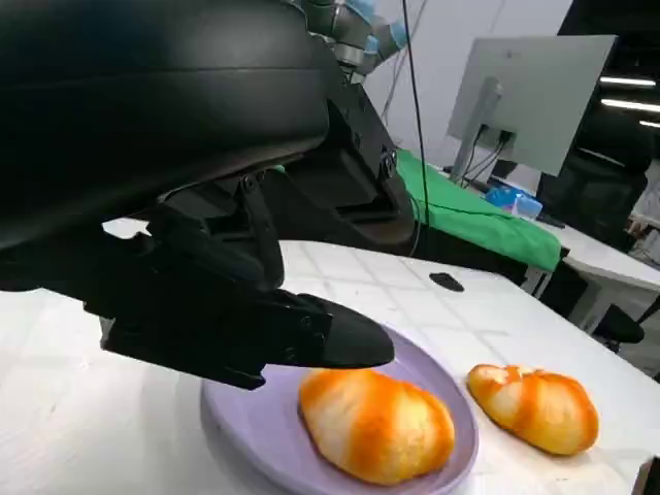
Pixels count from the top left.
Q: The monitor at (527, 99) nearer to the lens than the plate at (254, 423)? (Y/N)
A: N
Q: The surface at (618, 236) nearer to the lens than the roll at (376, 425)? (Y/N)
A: N
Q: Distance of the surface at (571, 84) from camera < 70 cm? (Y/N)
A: N
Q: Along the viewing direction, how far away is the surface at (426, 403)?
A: I'd estimate 25.8 cm.
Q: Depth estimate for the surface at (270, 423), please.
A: It's 25.9 cm away.
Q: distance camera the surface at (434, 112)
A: The depth is 189.4 cm.
